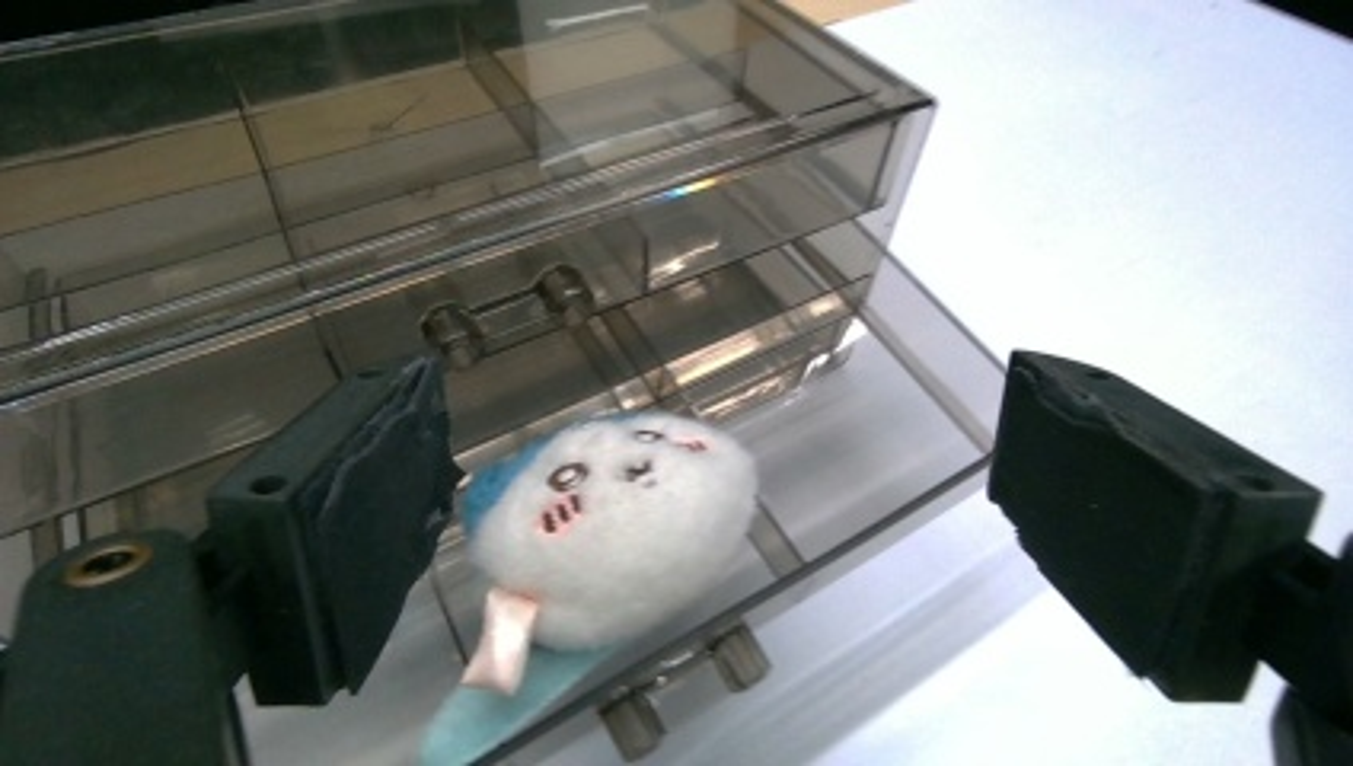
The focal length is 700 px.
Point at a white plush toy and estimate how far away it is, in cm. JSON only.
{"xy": [607, 515], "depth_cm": 13.2}
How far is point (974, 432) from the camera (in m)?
0.192
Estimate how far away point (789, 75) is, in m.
0.199
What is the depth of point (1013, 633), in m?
0.195
